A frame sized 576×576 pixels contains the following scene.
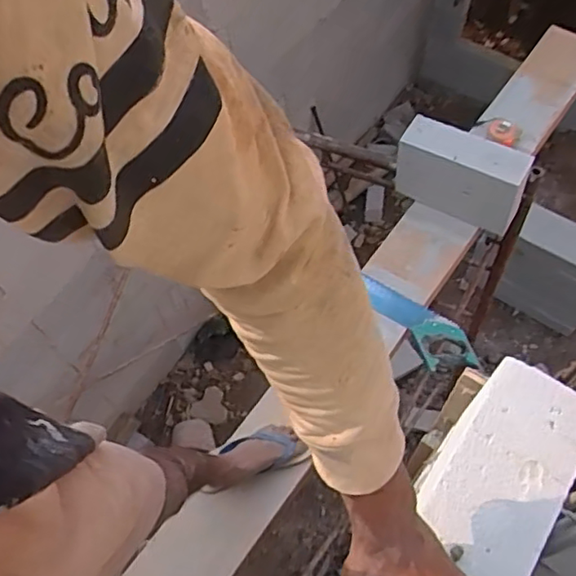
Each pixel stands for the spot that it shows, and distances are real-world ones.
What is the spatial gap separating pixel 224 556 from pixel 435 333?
0.655 metres

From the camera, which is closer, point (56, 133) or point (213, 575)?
point (56, 133)

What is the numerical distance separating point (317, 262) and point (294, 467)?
103.8 centimetres

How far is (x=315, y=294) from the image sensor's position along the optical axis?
0.324 m

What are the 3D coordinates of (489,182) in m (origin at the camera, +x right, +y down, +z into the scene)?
(0.448, -0.235, 1.372)

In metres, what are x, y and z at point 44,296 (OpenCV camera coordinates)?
(-0.814, 0.029, 2.060)

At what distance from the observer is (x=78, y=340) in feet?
7.363

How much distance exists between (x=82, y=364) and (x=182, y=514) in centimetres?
135.7

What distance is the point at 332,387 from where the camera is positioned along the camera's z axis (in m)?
0.364

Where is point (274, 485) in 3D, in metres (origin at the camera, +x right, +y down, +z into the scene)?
(-0.028, 0.411, 1.281)

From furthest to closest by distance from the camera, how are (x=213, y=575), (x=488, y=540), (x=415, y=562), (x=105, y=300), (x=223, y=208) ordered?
(x=105, y=300)
(x=213, y=575)
(x=488, y=540)
(x=415, y=562)
(x=223, y=208)

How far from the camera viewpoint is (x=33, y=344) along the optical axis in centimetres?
220.9

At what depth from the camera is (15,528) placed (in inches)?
17.39

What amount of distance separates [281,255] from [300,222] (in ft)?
0.058

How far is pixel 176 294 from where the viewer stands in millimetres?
2437

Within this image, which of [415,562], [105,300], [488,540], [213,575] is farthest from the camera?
[105,300]

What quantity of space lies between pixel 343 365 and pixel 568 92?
1632 mm

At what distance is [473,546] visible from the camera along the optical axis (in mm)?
516

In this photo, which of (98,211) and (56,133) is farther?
(98,211)

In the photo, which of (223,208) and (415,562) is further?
(415,562)

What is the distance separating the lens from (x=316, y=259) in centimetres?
30.9

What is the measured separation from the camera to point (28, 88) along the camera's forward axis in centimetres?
15.9

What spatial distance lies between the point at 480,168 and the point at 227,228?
48.18 inches
